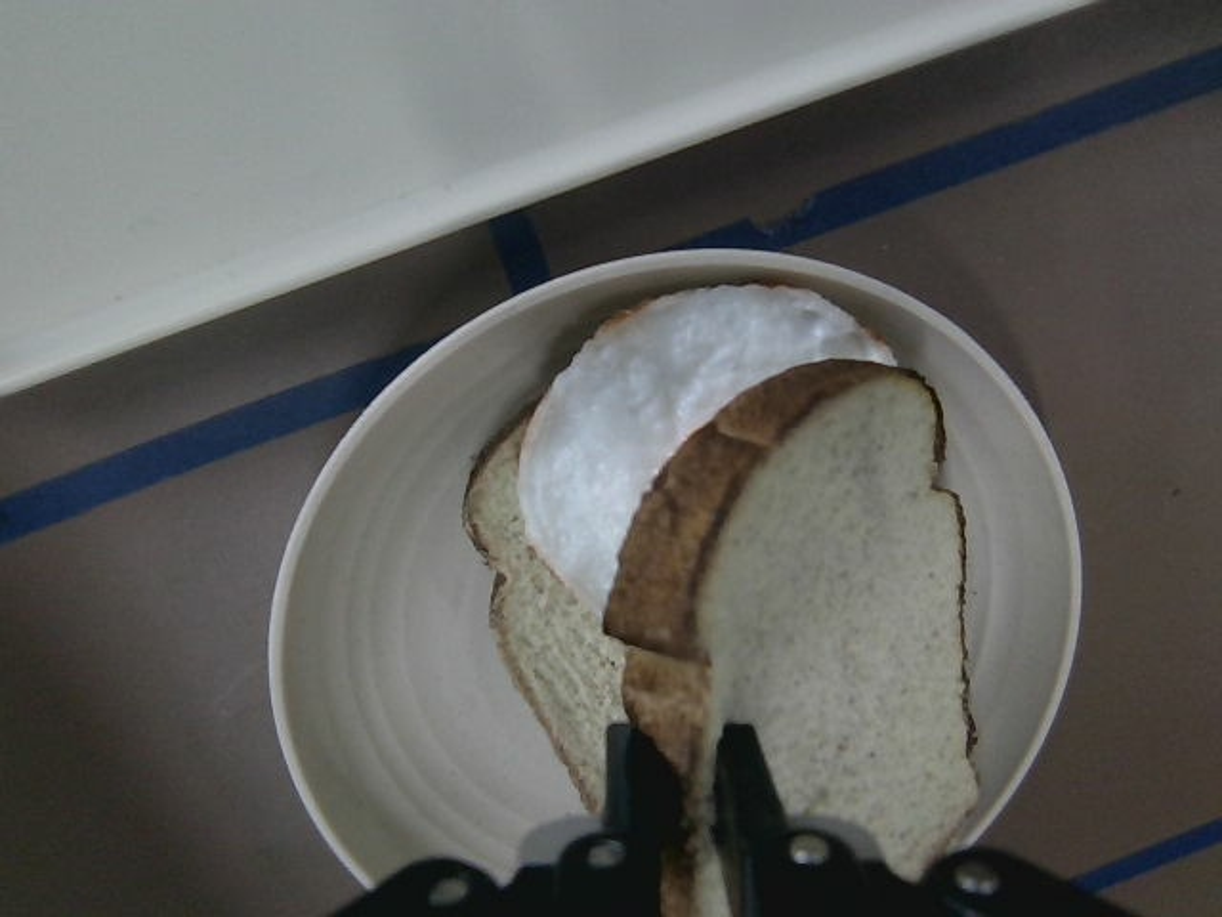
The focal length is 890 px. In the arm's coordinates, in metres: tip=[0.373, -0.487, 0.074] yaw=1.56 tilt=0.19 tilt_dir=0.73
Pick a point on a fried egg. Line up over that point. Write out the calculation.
Fried egg: pixel (669, 402)
Spot straight below the gripper: (680, 778)
Error right in the picture ≈ 0.007 m
Error up in the picture ≈ 0.059 m
Picture right, in the arm's axes = (cos(yaw), sin(yaw)) = (cos(1.56), sin(1.56)) = (0.011, 1.000)
Picture up, in the arm's axes = (-sin(yaw), cos(yaw)) = (-1.000, 0.011)
Move = error right · picture right + error up · picture up = 0.007 · (0.011, 1.000) + 0.059 · (-1.000, 0.011) = (-0.059, 0.008) m
Target = tip + move = (0.373, -0.487) + (-0.059, 0.008) = (0.314, -0.479) m
Distance to move = √((-0.059)² + 0.008²) = 0.060 m
Lined up already (within 0.02 m)? 0.060 ≥ 0.02, so no
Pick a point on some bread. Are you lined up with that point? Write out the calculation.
Bread: pixel (842, 575)
Spot straight below the gripper: (680, 778)
Error right in the picture ≈ 0.035 m
Error up in the picture ≈ 0.031 m
Picture right, in the arm's axes = (cos(yaw), sin(yaw)) = (cos(1.56), sin(1.56)) = (0.011, 1.000)
Picture up, in the arm's axes = (-sin(yaw), cos(yaw)) = (-1.000, 0.011)
Move = error right · picture right + error up · picture up = 0.035 · (0.011, 1.000) + 0.031 · (-1.000, 0.011) = (-0.031, 0.035) m
Target = tip + move = (0.373, -0.487) + (-0.031, 0.035) = (0.342, -0.452) m
Distance to move = √((-0.031)² + 0.035²) = 0.047 m
Lined up (within 0.02 m)? 0.047 ≥ 0.02, so no
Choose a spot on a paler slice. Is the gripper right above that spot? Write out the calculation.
Paler slice: pixel (545, 650)
Spot straight below the gripper: (680, 778)
Error right in the picture ≈ -0.022 m
Error up in the picture ≈ -0.002 m
Picture right, in the arm's axes = (cos(yaw), sin(yaw)) = (cos(1.56), sin(1.56)) = (0.011, 1.000)
Picture up, in the arm's axes = (-sin(yaw), cos(yaw)) = (-1.000, 0.011)
Move = error right · picture right + error up · picture up = -0.022 · (0.011, 1.000) + (-0.002) · (-1.000, 0.011) = (0.002, -0.022) m
Target = tip + move = (0.373, -0.487) + (0.002, -0.022) = (0.375, -0.509) m
Distance to move = √(0.002² + (-0.022)²) = 0.022 m
Lined up (within 0.02 m)? 0.022 ≥ 0.02, so no
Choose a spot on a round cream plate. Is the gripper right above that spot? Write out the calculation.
Round cream plate: pixel (325, 631)
Spot straight below the gripper: (680, 778)
Error right in the picture ≈ -0.072 m
Error up in the picture ≈ 0.006 m
Picture right, in the arm's axes = (cos(yaw), sin(yaw)) = (cos(1.56), sin(1.56)) = (0.011, 1.000)
Picture up, in the arm's axes = (-sin(yaw), cos(yaw)) = (-1.000, 0.011)
Move = error right · picture right + error up · picture up = -0.072 · (0.011, 1.000) + 0.006 · (-1.000, 0.011) = (-0.007, -0.072) m
Target = tip + move = (0.373, -0.487) + (-0.007, -0.072) = (0.366, -0.559) m
Distance to move = √((-0.007)² + (-0.072)²) = 0.072 m
Lined up (within 0.02 m)? 0.072 ≥ 0.02, so no
